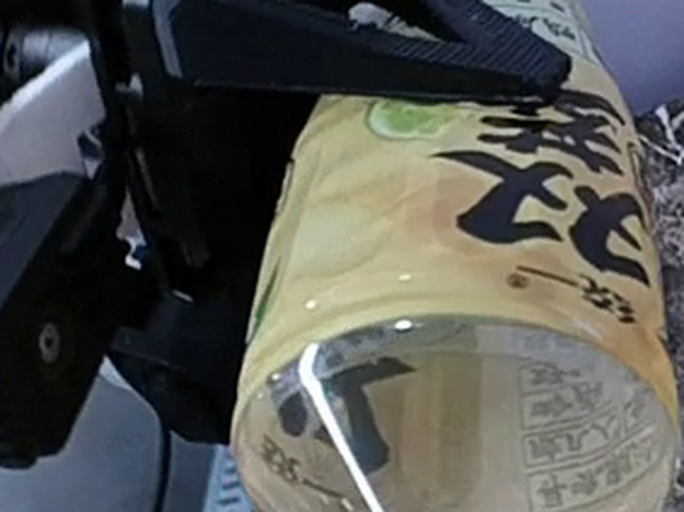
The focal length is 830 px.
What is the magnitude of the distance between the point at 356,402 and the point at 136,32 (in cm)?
10.1

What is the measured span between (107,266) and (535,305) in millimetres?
95

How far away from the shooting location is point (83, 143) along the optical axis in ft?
0.581

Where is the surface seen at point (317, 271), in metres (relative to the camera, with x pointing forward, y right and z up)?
(0.113, -0.003, -0.002)

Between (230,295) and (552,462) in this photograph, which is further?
(230,295)

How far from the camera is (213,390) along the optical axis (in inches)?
14.57

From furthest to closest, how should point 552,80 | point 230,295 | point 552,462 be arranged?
1. point 230,295
2. point 552,80
3. point 552,462

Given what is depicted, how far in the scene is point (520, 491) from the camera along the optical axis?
0.101m

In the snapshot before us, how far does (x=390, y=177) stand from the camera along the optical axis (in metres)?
0.124

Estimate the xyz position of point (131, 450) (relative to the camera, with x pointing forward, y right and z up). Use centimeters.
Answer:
(59.1, -15.7, -14.3)

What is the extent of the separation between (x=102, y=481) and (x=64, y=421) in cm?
47.7

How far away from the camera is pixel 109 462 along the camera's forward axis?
1.964 ft

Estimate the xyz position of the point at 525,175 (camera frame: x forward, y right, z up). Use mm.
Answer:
(120, 27, 12)

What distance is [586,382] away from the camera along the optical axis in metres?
0.102

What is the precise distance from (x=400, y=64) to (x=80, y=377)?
0.276 ft

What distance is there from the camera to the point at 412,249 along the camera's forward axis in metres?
0.108

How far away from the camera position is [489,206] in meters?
0.114

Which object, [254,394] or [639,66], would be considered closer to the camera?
[254,394]

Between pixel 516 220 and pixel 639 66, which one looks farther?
pixel 639 66

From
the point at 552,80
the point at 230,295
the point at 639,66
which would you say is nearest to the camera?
the point at 552,80

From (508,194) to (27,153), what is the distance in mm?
101

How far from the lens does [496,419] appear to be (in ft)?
0.331

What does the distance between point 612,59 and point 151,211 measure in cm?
39.1
